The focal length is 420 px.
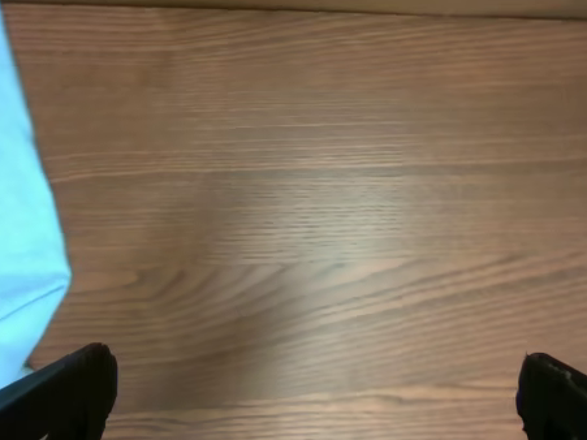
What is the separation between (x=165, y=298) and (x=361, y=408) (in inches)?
8.05

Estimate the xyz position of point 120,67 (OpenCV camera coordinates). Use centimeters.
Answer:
(-16.4, -14.5, 41.1)

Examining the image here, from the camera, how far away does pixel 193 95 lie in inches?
16.20

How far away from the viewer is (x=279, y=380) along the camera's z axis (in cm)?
38.5

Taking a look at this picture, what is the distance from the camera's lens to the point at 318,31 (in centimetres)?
42.7

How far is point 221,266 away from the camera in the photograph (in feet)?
1.293

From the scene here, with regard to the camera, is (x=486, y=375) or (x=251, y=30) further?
(x=251, y=30)

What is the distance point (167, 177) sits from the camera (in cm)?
40.1

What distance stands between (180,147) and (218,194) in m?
0.057

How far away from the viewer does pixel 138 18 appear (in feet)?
1.369

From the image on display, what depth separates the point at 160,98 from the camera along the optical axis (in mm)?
409

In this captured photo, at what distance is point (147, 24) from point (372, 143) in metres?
0.248

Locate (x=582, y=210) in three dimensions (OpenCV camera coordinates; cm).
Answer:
(30.3, -1.0, 42.2)

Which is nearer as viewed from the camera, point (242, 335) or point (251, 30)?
point (242, 335)

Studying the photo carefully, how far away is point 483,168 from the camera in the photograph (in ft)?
1.380

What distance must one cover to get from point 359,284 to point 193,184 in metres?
0.183

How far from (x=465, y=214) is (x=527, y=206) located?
0.227 feet

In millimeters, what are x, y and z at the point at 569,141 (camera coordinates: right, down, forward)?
(295, -84, 430)

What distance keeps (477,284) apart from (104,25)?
440 mm

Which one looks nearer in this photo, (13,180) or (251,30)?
(13,180)

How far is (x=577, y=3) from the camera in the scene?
420 mm
